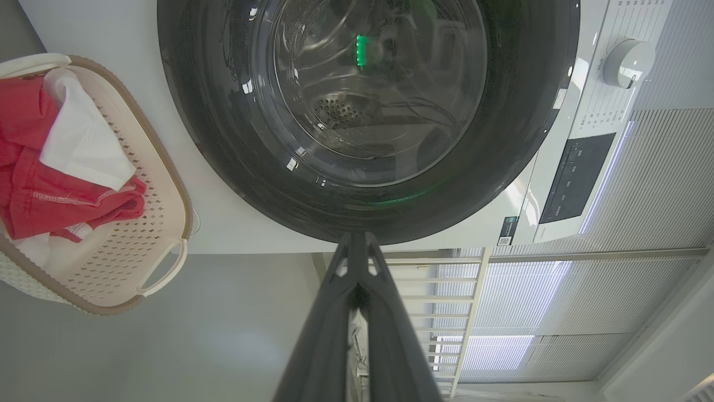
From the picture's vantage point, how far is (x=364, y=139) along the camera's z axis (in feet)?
1.48

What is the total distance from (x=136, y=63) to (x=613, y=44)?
774mm

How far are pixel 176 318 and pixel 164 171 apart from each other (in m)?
0.41

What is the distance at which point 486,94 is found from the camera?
0.37 m

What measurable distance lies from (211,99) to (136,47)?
14.4 cm

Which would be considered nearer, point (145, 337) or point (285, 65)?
point (285, 65)

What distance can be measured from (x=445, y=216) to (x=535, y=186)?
0.25 m

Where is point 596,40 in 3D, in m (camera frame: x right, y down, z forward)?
(0.397, -0.290, 0.425)

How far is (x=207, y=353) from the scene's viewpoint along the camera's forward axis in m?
0.77

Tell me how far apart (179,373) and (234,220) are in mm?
485

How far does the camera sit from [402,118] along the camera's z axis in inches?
16.87

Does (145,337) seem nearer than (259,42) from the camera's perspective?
No

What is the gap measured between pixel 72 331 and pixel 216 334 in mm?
440

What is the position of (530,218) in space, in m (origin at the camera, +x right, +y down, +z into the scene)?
(0.370, 0.011, 0.575)

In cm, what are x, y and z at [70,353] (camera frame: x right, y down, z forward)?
(-46.9, 22.7, 40.1)

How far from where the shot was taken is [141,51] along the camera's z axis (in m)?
0.38

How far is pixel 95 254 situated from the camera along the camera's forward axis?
0.42m

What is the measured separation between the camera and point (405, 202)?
0.46m

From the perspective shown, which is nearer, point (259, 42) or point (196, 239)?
point (259, 42)

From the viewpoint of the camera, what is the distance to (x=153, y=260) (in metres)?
0.46

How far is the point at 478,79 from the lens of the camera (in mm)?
362
